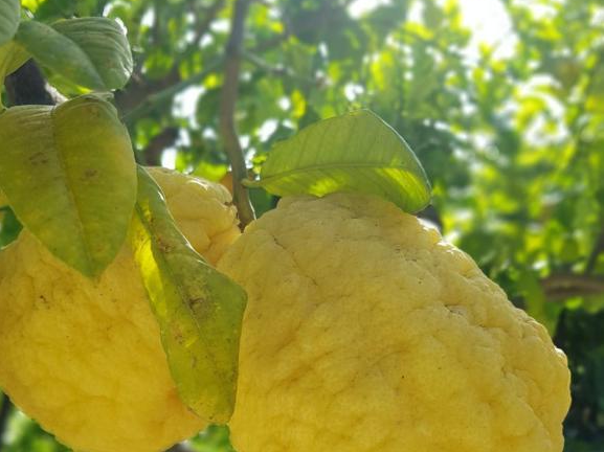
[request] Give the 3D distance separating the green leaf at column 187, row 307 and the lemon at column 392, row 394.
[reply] Approx. 8.2 centimeters.
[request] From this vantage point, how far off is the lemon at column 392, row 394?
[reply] Approx. 51.1 centimeters.
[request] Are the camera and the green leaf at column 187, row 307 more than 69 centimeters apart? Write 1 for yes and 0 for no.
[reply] 0
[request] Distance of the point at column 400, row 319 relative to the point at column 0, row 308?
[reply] Approx. 17.3 centimeters.
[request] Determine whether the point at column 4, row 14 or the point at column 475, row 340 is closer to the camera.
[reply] The point at column 4, row 14.
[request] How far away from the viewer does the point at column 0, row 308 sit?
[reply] Approx. 58.1 centimeters.
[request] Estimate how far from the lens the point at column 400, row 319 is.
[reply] Approx. 51.9 centimeters.
